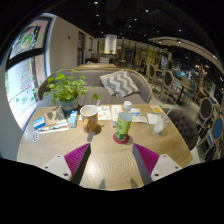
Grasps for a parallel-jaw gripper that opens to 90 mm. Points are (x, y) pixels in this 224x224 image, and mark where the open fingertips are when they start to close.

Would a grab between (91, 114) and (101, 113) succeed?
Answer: Yes

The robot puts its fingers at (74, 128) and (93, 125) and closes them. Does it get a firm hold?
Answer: No

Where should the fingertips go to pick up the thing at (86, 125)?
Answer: [[81, 120], [99, 116]]

